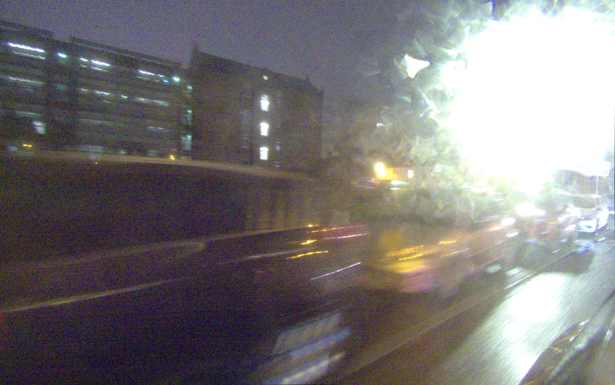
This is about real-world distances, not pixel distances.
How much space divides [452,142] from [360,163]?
2077 inches

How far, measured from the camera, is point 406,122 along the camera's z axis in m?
14.4

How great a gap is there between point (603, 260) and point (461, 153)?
57978 mm

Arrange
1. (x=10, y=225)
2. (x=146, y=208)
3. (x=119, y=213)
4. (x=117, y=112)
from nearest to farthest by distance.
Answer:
(x=10, y=225) < (x=119, y=213) < (x=146, y=208) < (x=117, y=112)

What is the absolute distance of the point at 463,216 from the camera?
4786 millimetres

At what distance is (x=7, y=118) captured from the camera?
7.10 metres

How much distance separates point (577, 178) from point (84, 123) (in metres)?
73.0

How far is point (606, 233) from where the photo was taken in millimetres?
11798

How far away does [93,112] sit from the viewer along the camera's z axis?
37.8m

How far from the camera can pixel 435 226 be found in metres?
4.64

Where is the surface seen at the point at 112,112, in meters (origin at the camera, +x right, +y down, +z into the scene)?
(-23.38, -9.02, 38.91)

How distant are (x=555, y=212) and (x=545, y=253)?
3.40ft

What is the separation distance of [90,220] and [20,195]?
28 cm

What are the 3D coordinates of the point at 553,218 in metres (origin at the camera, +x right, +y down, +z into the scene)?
(6.03, 0.70, 7.65)

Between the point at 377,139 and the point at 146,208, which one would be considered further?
the point at 377,139

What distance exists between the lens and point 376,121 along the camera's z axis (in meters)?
12.4

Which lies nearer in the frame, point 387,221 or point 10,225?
point 10,225

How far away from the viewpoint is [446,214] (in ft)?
16.7

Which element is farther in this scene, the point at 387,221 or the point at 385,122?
the point at 385,122

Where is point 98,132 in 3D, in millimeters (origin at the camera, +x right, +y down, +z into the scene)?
(-24554, -6529, 38170)

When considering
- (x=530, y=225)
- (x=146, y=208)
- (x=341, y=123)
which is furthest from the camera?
(x=341, y=123)

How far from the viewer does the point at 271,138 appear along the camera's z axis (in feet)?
170

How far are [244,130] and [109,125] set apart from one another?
18068 millimetres
